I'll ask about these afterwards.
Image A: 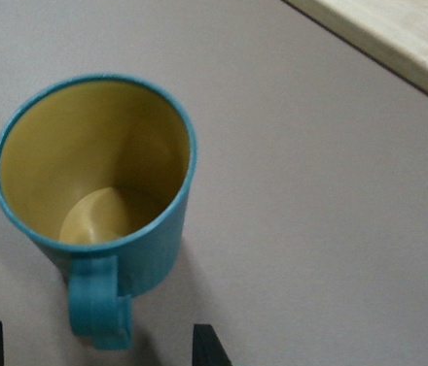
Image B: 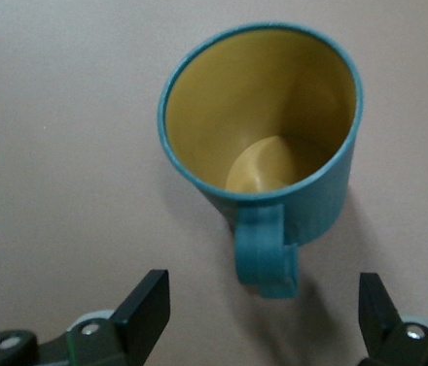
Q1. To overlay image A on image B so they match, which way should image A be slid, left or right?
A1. right

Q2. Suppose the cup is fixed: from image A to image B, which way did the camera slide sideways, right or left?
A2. left

